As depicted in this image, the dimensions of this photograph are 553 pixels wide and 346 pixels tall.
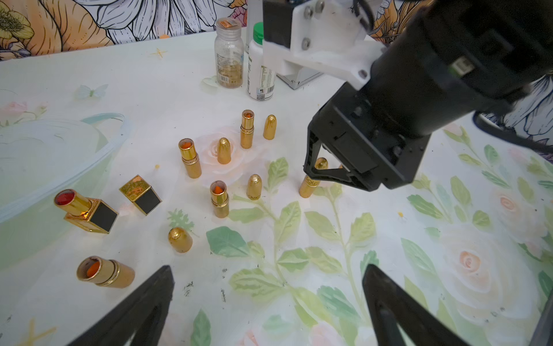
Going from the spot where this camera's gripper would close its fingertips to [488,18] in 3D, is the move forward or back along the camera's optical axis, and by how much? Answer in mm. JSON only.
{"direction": "back", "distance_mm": 18}

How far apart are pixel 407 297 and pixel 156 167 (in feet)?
0.95

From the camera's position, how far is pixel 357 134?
116 mm

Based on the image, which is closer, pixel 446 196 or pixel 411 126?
pixel 411 126

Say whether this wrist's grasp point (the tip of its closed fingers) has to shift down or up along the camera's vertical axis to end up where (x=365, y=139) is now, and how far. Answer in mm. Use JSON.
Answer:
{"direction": "up", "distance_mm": 66}

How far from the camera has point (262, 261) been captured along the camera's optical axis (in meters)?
0.22

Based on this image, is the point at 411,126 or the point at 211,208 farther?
the point at 211,208

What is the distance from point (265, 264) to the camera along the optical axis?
0.731ft

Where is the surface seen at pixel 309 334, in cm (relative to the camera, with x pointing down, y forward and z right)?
(15.7, 19.4, 3.9)

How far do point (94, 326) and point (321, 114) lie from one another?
0.14 m

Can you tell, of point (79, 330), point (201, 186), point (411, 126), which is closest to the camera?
point (411, 126)

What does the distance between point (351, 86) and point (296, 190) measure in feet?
0.57

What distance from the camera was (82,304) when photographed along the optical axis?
7.23 inches

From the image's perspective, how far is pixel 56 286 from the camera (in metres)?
0.19

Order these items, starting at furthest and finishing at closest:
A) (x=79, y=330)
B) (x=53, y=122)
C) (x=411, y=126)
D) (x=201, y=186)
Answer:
(x=53, y=122), (x=201, y=186), (x=79, y=330), (x=411, y=126)

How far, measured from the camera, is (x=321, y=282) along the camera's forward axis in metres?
0.22

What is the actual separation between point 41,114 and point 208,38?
33.8 cm

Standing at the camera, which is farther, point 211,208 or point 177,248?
point 211,208

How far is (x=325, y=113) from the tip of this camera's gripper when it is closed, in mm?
94

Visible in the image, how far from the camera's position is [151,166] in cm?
26.9

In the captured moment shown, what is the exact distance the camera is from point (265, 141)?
320 mm

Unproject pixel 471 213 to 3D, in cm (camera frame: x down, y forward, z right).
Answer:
(6.7, 30.0, 31.2)

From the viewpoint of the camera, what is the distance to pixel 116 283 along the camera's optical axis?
0.583ft

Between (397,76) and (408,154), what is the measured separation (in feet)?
0.15

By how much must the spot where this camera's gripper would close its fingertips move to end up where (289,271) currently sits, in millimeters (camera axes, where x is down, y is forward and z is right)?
(61, 128, 21)

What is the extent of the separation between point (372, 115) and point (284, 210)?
16.8 centimetres

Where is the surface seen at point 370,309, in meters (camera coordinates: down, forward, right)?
(0.064, 0.094, 0.048)
